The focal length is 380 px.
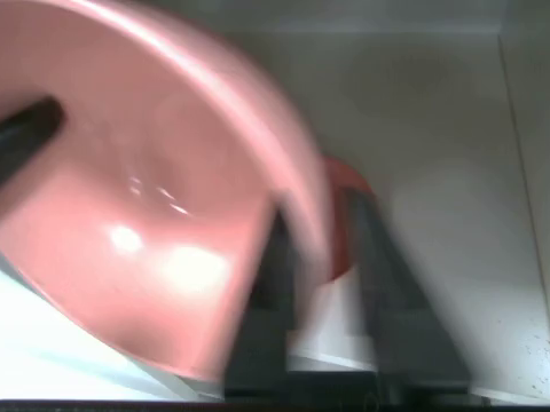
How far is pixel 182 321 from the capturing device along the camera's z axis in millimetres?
157

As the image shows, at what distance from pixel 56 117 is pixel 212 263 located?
0.084m

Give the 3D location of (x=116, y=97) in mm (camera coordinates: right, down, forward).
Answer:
(-59, -41, 144)

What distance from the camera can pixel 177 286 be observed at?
0.162 meters

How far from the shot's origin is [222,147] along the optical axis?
14.5 cm

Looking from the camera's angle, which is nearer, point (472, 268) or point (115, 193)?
point (115, 193)

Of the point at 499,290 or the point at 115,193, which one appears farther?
the point at 499,290

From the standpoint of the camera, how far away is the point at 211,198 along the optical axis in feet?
0.518

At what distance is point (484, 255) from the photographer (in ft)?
1.119

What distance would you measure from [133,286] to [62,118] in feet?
0.242

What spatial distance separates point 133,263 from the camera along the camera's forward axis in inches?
6.53

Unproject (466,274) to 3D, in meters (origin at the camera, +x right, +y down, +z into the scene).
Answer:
(0.175, 0.063, 0.336)

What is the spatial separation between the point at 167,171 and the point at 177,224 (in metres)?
0.024

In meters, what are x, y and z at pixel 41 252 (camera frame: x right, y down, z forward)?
(-0.096, 0.019, 0.160)

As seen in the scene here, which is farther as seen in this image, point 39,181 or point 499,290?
point 499,290

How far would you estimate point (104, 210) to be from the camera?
0.545 feet

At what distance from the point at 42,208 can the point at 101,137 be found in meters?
0.039

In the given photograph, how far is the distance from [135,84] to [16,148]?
0.050 m

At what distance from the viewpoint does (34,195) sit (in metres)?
0.160

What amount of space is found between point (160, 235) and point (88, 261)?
0.032 metres

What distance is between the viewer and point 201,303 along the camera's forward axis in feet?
0.516
